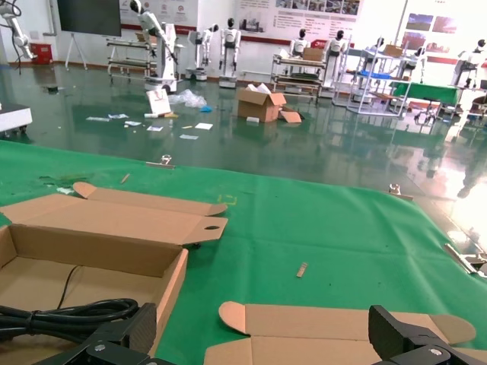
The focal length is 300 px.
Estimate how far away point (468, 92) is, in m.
4.731
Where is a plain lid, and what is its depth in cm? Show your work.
Location: (92, 193)
Endpoints: (74, 189), (222, 212)
Size in pixels = √((222 - 74)² + (212 - 189)²) = 150 px
Physical size ≈ 28.8 cm
Depth = focal length × physical size / size in pixels = 300 × 28.8 / 150 = 57.6 cm
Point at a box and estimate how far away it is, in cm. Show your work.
Location: (256, 104)
Endpoints: (238, 103), (279, 108)
Size in pixels = √((279 - 238)² + (108 - 103)²) = 41 px
Physical size ≈ 58.4 cm
Depth = focal length × physical size / size in pixels = 300 × 58.4 / 41 = 427.3 cm
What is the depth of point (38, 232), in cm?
39.3
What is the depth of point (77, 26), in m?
5.648
